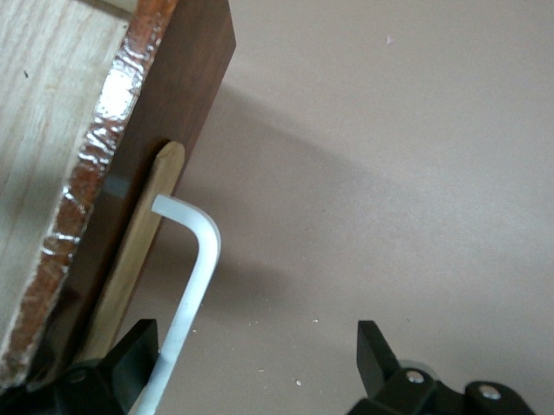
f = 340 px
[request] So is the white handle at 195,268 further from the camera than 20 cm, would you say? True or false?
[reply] false
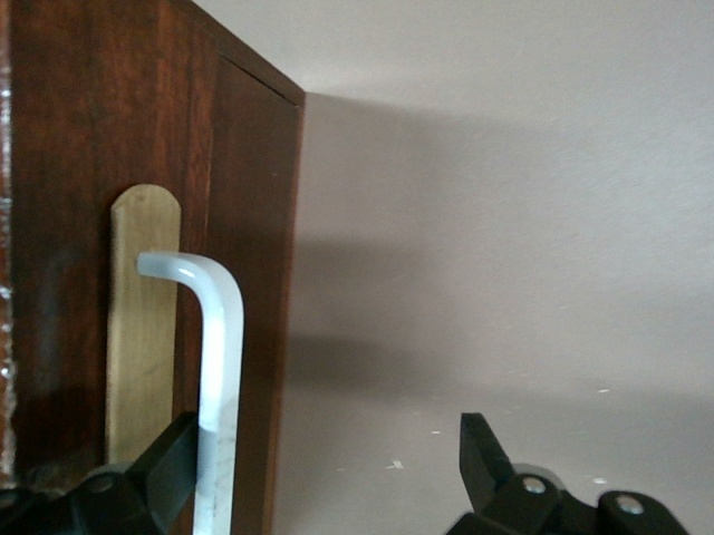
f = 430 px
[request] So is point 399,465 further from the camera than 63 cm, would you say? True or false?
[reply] false
